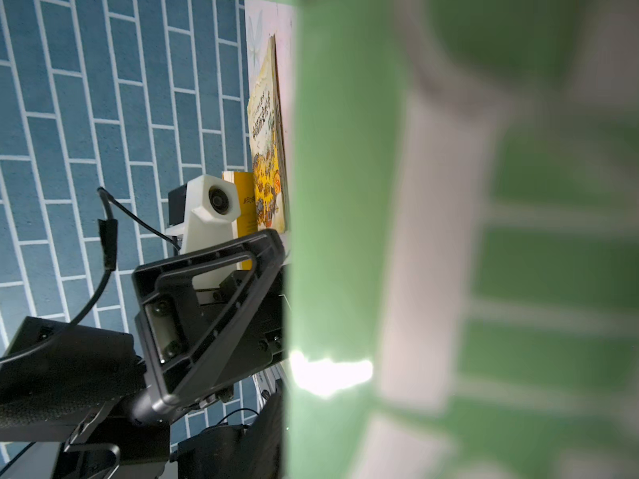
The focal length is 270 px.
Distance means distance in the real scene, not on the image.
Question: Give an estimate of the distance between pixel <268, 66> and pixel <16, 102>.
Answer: Approx. 39.2 cm.

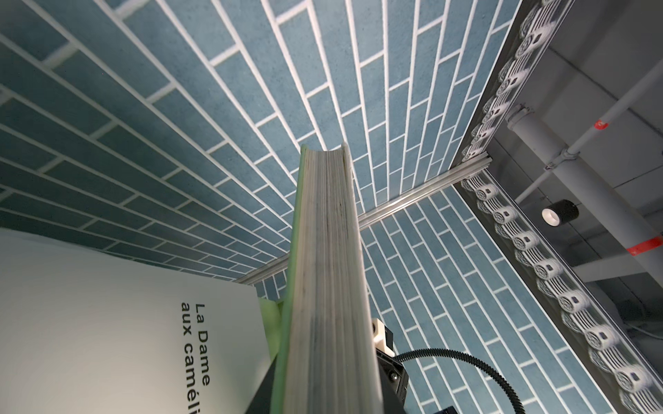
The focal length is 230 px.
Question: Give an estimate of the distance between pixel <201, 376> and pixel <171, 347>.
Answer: Approx. 3.9 cm.

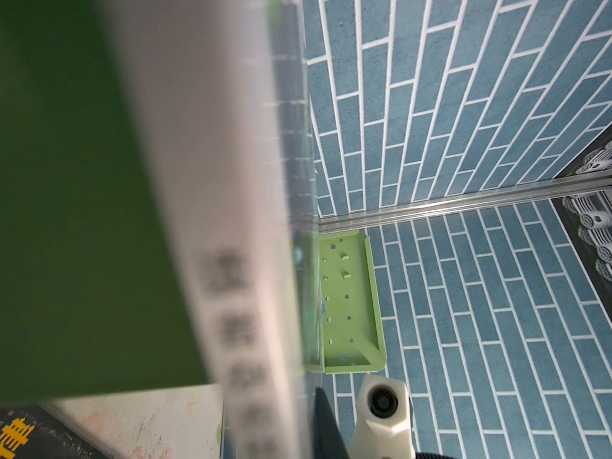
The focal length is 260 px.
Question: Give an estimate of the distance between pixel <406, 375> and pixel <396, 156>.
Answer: Approx. 44.6 cm.

